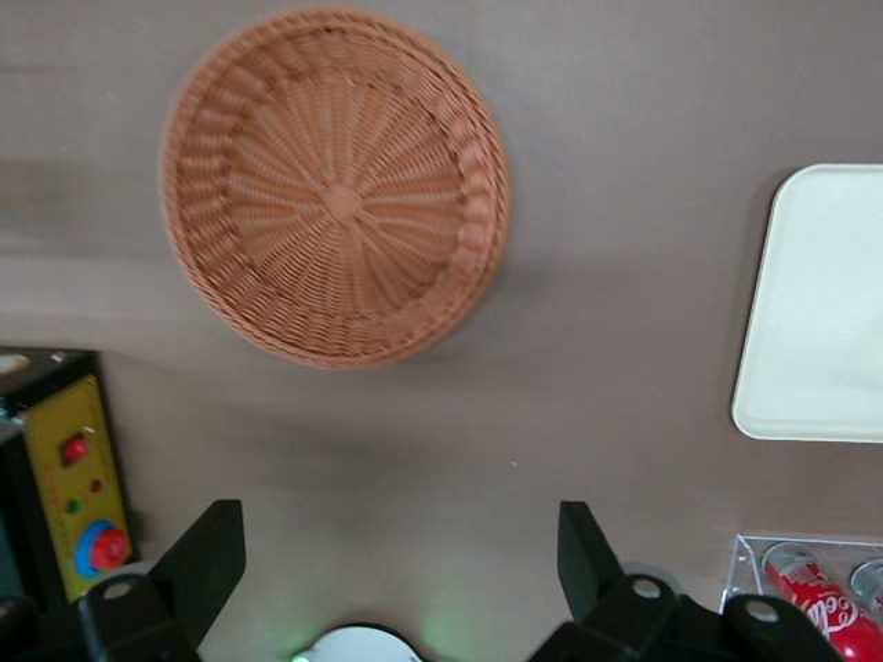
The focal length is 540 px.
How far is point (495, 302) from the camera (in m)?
0.520
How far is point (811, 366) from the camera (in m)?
0.519
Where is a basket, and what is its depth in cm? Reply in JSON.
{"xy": [335, 173], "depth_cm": 48.1}
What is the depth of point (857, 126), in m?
0.451
